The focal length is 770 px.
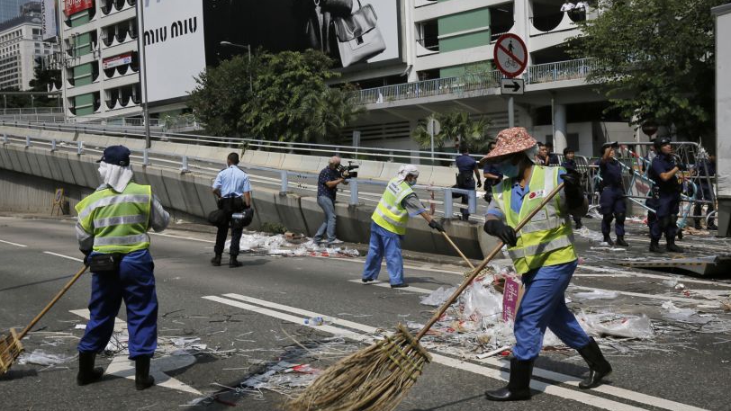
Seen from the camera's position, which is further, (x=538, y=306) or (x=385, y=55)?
(x=385, y=55)

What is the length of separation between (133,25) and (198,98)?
1058 inches

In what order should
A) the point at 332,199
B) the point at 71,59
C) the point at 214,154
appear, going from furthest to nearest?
the point at 71,59, the point at 214,154, the point at 332,199

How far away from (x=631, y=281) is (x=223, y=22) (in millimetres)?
50258

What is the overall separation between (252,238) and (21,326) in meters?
7.81

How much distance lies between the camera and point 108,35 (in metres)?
69.4

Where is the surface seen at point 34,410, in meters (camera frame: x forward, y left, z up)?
(4.97, 2.16, -1.34)

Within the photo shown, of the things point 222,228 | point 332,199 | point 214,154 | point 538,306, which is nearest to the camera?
point 538,306

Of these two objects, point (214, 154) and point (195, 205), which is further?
point (214, 154)

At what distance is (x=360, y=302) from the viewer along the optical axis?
8.57 metres

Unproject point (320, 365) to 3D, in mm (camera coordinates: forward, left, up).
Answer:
(5819, 345, -1213)

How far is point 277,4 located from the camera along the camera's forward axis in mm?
51379

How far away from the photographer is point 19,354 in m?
5.94

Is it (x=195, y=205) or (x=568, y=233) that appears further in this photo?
(x=195, y=205)

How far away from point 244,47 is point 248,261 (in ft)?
136

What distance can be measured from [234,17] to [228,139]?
24.0 metres

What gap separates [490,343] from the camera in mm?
6276

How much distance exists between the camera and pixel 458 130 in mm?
37037

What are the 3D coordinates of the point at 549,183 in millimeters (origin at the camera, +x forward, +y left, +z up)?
(4904, -1173, 138)

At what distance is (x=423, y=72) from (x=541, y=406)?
40.2 m

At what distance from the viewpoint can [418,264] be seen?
12.3m

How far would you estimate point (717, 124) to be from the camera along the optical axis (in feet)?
28.0

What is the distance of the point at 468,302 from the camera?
7193 millimetres
